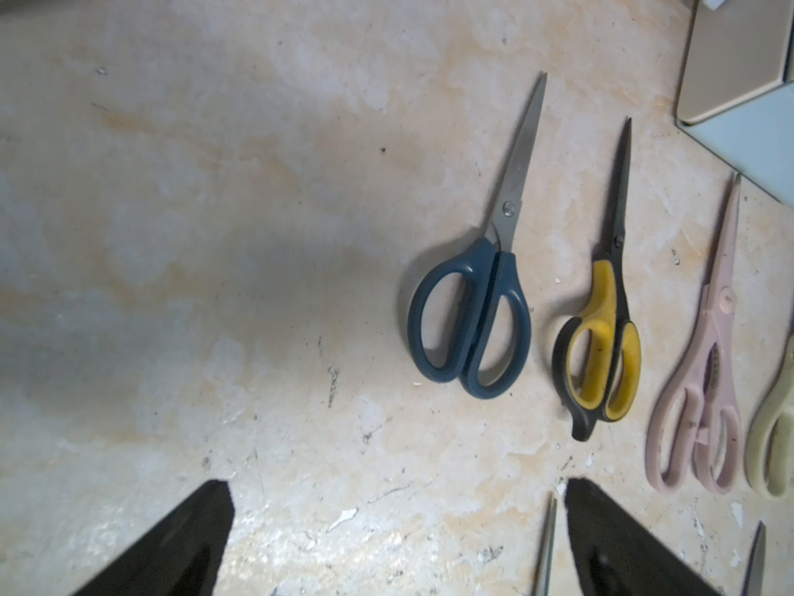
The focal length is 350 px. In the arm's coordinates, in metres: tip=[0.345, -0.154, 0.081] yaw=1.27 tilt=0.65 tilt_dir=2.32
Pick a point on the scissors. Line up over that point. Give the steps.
Scissors: at (485, 265)
Where the gripper would land: (355, 428)
Error right in the image: about 0.060 m
Error up in the image: about 0.070 m
Image right, in the arm's axes = (cos(yaw), sin(yaw)) = (cos(1.27), sin(1.27)) = (0.296, 0.955)
Image up, in the arm's axes = (-sin(yaw), cos(yaw)) = (-0.955, 0.296)
Move = error right * image right + error up * image up = 0.060 * (0.296, 0.955) + 0.070 * (-0.955, 0.296) = (-0.049, 0.078) m
Target = tip + move = (0.345, -0.154) + (-0.049, 0.078) = (0.296, -0.076) m
Distance to move = sqrt((-0.049)^2 + 0.078^2) = 0.092 m
Lined up already (within 0.02 m)? 0.092 >= 0.02, so no
